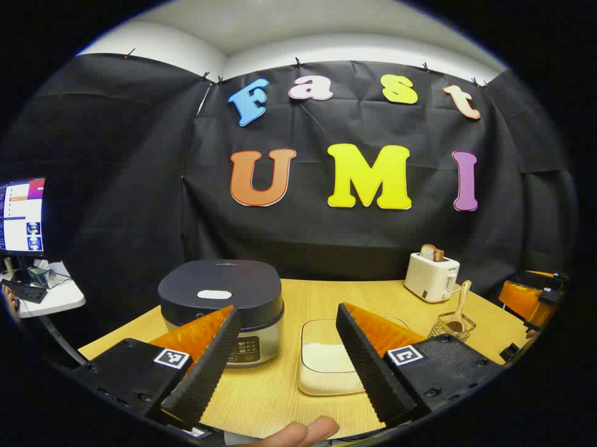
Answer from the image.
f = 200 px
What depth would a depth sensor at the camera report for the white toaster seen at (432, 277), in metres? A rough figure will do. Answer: 0.48 m
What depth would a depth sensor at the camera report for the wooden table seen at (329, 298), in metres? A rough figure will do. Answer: 0.60 m
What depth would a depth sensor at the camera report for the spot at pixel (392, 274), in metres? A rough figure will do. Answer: 0.72 m
